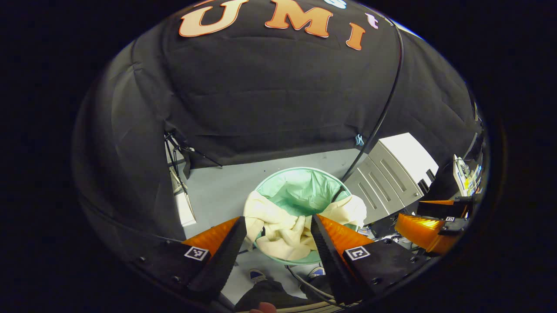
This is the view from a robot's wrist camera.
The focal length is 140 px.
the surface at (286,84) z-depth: 0.595 m
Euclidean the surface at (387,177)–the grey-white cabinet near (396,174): 0.062 m
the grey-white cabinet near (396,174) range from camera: 0.472 m
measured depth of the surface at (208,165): 1.034 m
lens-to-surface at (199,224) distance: 0.714 m
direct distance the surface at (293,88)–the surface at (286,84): 0.046 m
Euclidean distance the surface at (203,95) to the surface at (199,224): 0.885 m
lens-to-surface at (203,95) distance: 0.555 m
